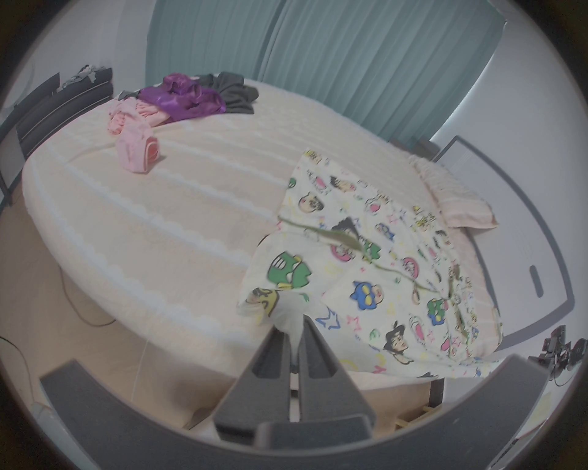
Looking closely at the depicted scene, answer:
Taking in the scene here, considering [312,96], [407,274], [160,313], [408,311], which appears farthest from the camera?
[312,96]

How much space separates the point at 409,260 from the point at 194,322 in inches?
13.81

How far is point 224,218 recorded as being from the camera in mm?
187

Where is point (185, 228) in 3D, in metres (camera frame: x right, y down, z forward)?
(-0.124, -0.007, 0.161)

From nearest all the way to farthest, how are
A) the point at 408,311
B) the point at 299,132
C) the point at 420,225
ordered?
the point at 408,311
the point at 420,225
the point at 299,132

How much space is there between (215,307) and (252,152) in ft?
0.928

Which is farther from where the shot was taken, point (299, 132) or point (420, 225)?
point (299, 132)

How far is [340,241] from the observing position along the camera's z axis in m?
0.219

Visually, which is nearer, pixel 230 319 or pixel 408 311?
pixel 230 319

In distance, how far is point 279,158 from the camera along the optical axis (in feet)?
1.007

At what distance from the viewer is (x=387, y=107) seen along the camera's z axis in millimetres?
1067

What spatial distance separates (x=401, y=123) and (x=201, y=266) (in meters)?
1.923

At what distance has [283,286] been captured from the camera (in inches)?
5.93

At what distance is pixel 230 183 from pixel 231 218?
0.226 feet

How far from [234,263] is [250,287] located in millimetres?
33

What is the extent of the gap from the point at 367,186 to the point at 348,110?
1.344m

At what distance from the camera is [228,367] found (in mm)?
115

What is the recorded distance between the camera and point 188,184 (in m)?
0.195

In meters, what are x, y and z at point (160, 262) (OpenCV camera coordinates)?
(-0.136, 0.028, 0.132)

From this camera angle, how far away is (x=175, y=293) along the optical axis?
0.407ft

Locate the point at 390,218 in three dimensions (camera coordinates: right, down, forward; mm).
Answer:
(219, -39, 322)

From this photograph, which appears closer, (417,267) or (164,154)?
(164,154)

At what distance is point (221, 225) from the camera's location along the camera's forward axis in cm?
18.1
